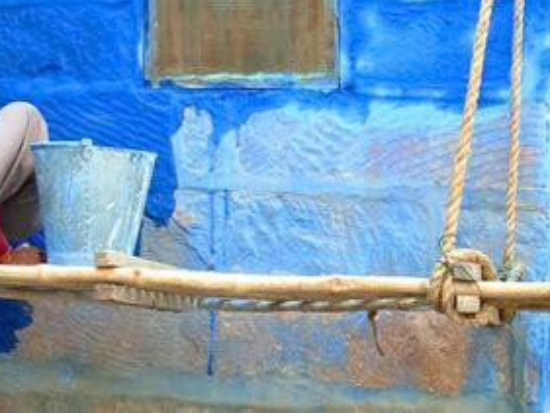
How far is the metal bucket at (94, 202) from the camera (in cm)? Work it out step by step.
Edge pixels: (88, 139), (88, 266)
True span ≈ 30.3 cm
Span in the image = 266 − 139 = 127 px
Focal length ≈ 1490 px
Distance = focal length × true span ÷ span in the image = 1490 × 30.3 ÷ 127 = 355.5 cm
